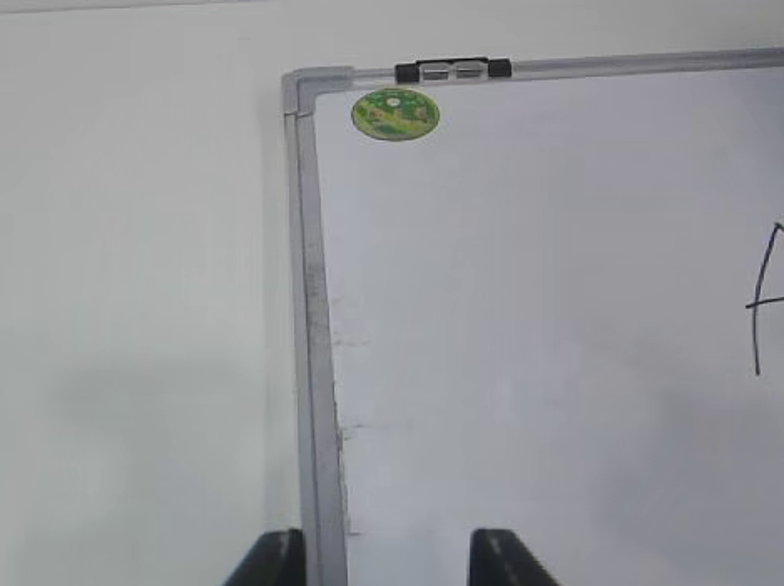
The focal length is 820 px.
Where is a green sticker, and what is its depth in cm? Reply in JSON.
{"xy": [395, 116], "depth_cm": 52.1}
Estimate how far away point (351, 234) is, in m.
0.453
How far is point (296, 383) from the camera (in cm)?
39.1
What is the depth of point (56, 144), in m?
0.511
